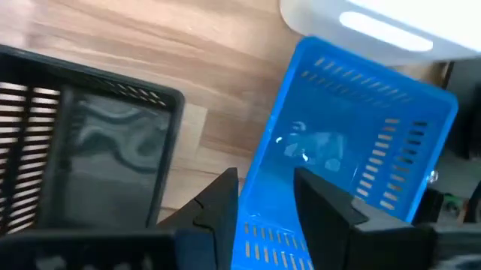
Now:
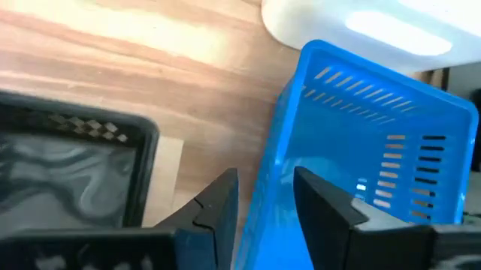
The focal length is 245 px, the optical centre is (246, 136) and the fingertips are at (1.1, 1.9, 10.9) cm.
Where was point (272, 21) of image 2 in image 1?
[287, 14]
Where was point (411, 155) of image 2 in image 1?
[399, 137]
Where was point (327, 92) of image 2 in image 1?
[326, 78]
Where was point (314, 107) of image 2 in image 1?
[317, 90]
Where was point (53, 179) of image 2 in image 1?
[115, 133]
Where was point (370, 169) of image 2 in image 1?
[365, 145]
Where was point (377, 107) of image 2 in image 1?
[372, 93]
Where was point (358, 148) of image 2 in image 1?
[356, 127]
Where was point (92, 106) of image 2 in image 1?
[144, 79]
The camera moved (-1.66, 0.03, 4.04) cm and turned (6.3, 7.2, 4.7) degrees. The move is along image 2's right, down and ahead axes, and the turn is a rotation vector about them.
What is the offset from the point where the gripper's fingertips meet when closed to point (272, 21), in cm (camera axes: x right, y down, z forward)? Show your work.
Match in image 1: (287, 14)
Lens distortion: small
Without the rotation = (287, 14) rotated by (-6.3, -7.2, -4.7) degrees = (246, 46)
Disparity in x = 246 - 272 = -26 px
Pixels from centre = 246 - 246 = 0 px
Depth = (focal length · move right - pixels from centre · move ahead) / disparity = (245 · (-1.66) - 0 · 4.04) / (-26) = (-406.7 - 0) / (-26) = -406.7 / (-26) = 15.6 cm
Right of the camera = (x - centre x) · depth / focal length = (272 - 246) · 15.6 / 245 = 1.7 cm
Down from the camera = (y - centre y) · depth / focal length = (21 - 136) · 15.6 / 245 = -7.3 cm
Offset = (right, down, depth) - fingertips = (1.7, -7.3, 15.6) - (1.1, 1.9, 10.9) = (0.6, -9.2, 4.7) cm
Is that point where the fingertips would close? no
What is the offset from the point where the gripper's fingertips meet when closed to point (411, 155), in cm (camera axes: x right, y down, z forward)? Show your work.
Match in image 1: (399, 137)
Lens distortion: small
Without the rotation = (399, 137) rotated by (-6.3, -7.2, -4.7) degrees = (360, 153)
Disparity in x = 360 - 411 = -51 px
Pixels from centre = 360 - 246 = 114 px
Depth = (focal length · move right - pixels from centre · move ahead) / disparity = (245 · (-1.66) - 114 · 4.04) / (-51) = (-406.7 - 460.56) / (-51) = -867.26 / (-51) = 17.0 cm
Right of the camera ≈ 11.6 cm
Down from the camera ≈ 1.4 cm
Offset = (right, down, depth) - fingertips = (11.6, 1.4, 17.0) - (1.1, 1.9, 10.9) = (10.5, -0.5, 6.1) cm
Is that point where the fingertips would close? no
